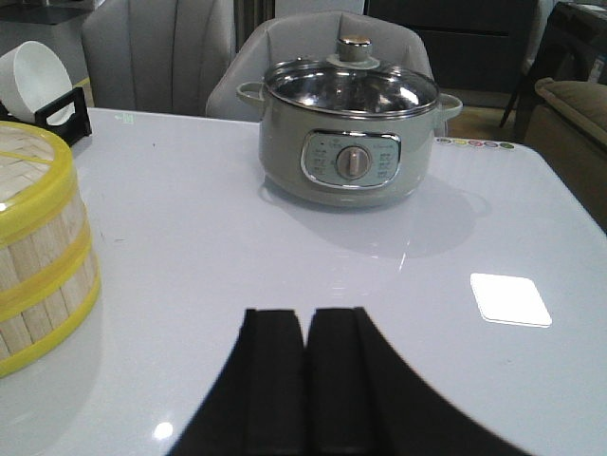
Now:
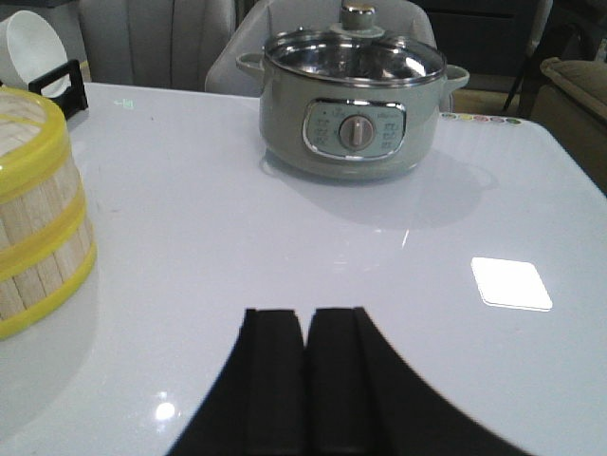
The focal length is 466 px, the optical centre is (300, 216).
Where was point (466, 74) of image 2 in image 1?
[459, 103]
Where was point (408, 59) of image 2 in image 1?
[402, 89]
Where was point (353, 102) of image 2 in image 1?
[349, 133]
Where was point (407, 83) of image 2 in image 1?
[401, 114]
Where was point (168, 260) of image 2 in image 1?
[170, 290]
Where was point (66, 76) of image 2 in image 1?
[71, 104]
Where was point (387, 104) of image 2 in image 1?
[382, 135]
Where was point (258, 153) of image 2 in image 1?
[257, 180]
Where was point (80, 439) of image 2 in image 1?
out of view
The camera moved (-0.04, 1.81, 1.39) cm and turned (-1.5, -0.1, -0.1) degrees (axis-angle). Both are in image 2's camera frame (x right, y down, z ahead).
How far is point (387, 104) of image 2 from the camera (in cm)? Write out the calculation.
Match in image 1: (382, 135)
Lens distortion: small
Without the rotation = (382, 135) rotated by (1.5, 0.1, 0.1) degrees = (383, 122)
Parallax in y = 122 - 104 = 18 px
Pixels from centre = 122 - 216 = -94 px
Depth = (focal length * move down - pixels from centre * move ahead) / parallax = (466 * 1.81 - (-94) * 1.39) / 18 = (843.46 - (-130.66)) / 18 = 974.12 / 18 = 54.1 cm
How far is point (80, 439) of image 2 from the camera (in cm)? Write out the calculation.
Match in image 1: out of view, so can't triangulate
Depth ≈ 31.1 cm
